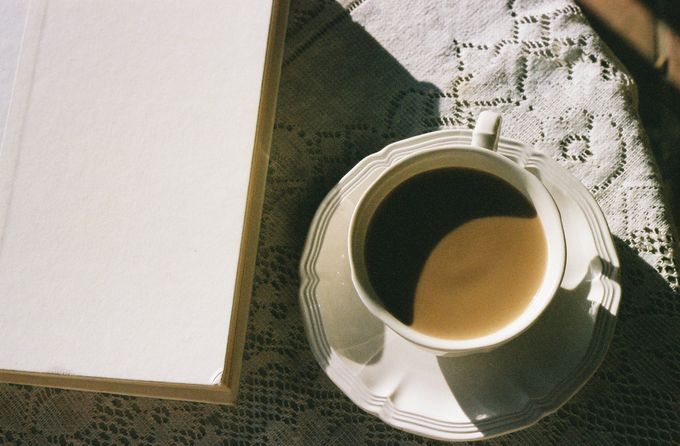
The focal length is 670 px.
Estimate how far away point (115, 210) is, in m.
0.301
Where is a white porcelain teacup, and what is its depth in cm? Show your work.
Pixel: (456, 246)
Edges: (405, 338), (499, 117)
Size in the image = sqrt((499 - 405)**2 + (338 - 117)**2) = 240 px
Physical size ~ 11.2 cm
Depth = focal length * physical size / size in the image = 670 * 11.2 / 240 = 31.3 cm
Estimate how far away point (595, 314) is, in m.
0.315
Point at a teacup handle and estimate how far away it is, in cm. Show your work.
Pixel: (487, 131)
Edges: (484, 148), (490, 111)
Size in the image = sqrt((490 - 484)**2 + (148 - 111)**2) = 37 px
Physical size ~ 1.7 cm
Depth = focal length * physical size / size in the image = 670 * 1.7 / 37 = 30.8 cm
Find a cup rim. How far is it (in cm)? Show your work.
Pixel: (455, 160)
Edges: (351, 219), (565, 262)
Size in the image = sqrt((565 - 351)**2 + (262 - 219)**2) = 218 px
Physical size ~ 9.9 cm
Depth = focal length * physical size / size in the image = 670 * 9.9 / 218 = 30.4 cm
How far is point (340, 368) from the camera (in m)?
0.322
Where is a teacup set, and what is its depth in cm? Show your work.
Pixel: (460, 282)
Edges: (302, 285), (615, 282)
Size in the image = sqrt((615 - 302)**2 + (285 - 282)**2) = 313 px
Physical size ~ 14.8 cm
Depth = focal length * physical size / size in the image = 670 * 14.8 / 313 = 31.7 cm
